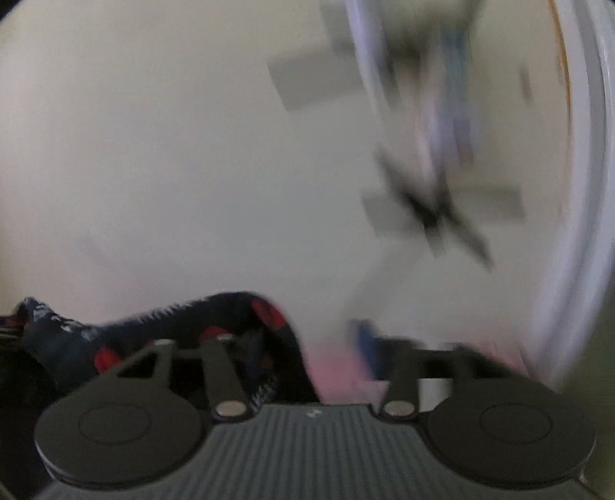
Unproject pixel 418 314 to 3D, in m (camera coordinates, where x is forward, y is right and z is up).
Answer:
(0.428, 0.168, -0.093)

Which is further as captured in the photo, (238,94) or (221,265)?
(221,265)

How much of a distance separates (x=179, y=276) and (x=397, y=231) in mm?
342

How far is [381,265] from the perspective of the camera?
39.8 centimetres

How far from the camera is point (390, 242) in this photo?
0.38 metres

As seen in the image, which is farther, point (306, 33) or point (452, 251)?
point (452, 251)

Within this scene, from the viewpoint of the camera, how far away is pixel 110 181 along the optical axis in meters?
0.36

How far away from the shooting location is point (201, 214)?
37.7 centimetres

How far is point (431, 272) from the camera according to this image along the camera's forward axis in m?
0.40

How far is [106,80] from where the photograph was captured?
0.949ft

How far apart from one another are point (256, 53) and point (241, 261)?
0.29m

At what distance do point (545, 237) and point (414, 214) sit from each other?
10.25 inches

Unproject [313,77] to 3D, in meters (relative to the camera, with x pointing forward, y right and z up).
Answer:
(0.301, -0.001, 0.223)

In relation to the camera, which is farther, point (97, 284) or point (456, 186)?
point (97, 284)

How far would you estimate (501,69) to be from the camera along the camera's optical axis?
0.883 feet

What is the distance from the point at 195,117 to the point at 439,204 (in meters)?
0.35

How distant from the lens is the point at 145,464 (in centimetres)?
3.3
